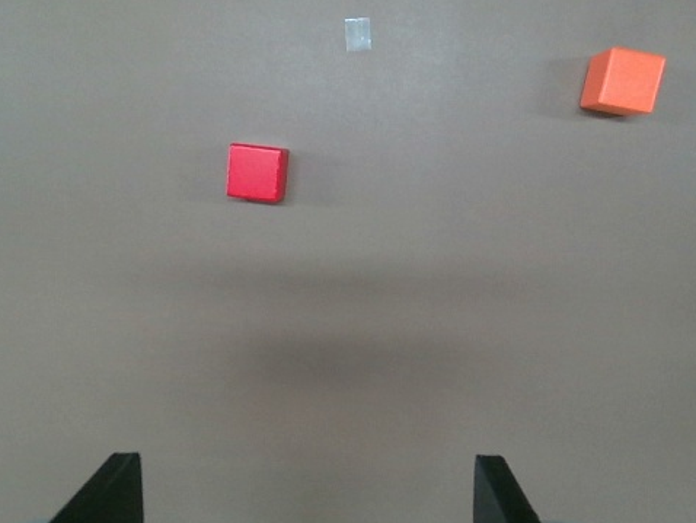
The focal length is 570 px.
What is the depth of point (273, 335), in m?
0.596
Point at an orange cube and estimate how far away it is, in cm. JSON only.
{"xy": [623, 76], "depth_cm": 48.8}
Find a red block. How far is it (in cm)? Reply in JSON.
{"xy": [258, 168], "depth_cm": 51.3}
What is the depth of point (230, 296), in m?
0.589
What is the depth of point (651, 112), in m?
0.542
